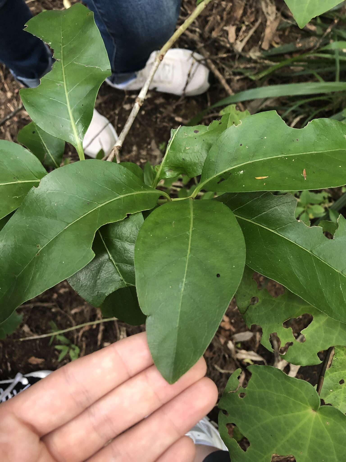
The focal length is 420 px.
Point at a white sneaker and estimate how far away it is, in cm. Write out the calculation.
Position in the image: (172, 74)
Edge pixels: (106, 82), (208, 70)
Size in the image = sqrt((208 - 106)^2 + (82 - 70)^2) = 103 px
Physical size: about 18.5 cm
Distance = focal length * physical size / size in the image = 420 * 18.5 / 103 = 75.4 cm
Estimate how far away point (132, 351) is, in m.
0.439
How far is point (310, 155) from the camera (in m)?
0.358
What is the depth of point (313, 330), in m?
0.415
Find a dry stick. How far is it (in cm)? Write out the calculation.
Position in the image: (67, 330)
Edge pixels: (18, 340), (117, 318)
Size in the image = sqrt((117 - 18)^2 + (340 - 318)^2) = 101 px
Physical size: about 16.9 cm
Distance = focal length * physical size / size in the image = 420 * 16.9 / 101 = 70.3 cm
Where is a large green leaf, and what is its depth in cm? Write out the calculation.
Position in the image: (186, 278)
Edge pixels: (170, 382), (198, 200)
Size in the image = sqrt((198 - 170)^2 + (382 - 200)^2) = 184 px
Physical size: about 14.4 cm
Distance = focal length * physical size / size in the image = 420 * 14.4 / 184 = 32.9 cm
